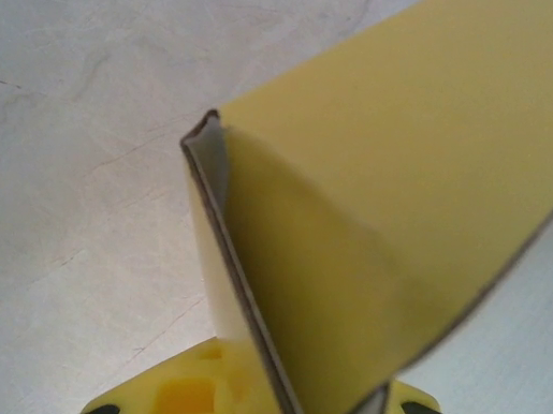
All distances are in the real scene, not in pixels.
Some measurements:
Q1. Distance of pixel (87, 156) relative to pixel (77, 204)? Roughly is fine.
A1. 32 mm

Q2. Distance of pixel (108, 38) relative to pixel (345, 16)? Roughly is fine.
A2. 233 mm

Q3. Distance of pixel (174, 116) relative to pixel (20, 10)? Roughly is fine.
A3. 113 mm

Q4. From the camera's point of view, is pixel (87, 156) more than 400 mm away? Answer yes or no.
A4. no

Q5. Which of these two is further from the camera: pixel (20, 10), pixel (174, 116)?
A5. pixel (174, 116)

